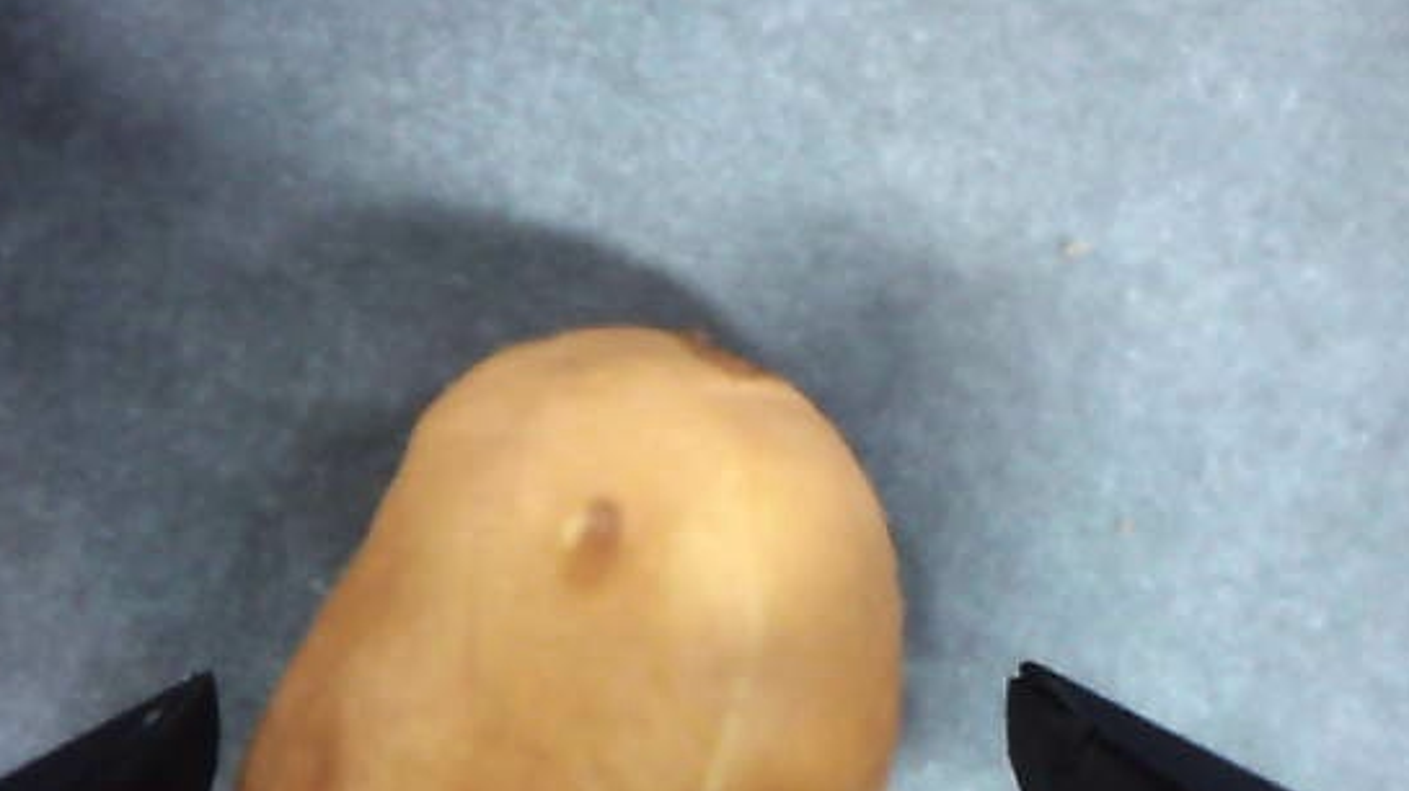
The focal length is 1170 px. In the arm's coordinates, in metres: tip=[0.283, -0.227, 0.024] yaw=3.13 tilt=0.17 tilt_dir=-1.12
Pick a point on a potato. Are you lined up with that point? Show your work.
Potato: at (582, 706)
Going straight down, the gripper lands at: (616, 709)
Gap right in the image: about 0.001 m
Gap up in the image: about 0.015 m
Image right, in the arm's axes = (cos(yaw), sin(yaw)) = (cos(3.13), sin(3.13)) = (-1.000, 0.012)
Image up, in the arm's axes = (-sin(yaw), cos(yaw)) = (-0.012, -1.000)
Move = gap right * image right + gap up * image up = 0.001 * (-1.000, 0.012) + 0.015 * (-0.012, -1.000) = (-0.001, -0.015) m
Target = tip + move = (0.283, -0.227) + (-0.001, -0.015) = (0.282, -0.242) m
Length of the move = sqrt((-0.001)^2 + (-0.015)^2) = 0.015 m
Lined up (within 0.02 m)? 0.015 < 0.02, so yes
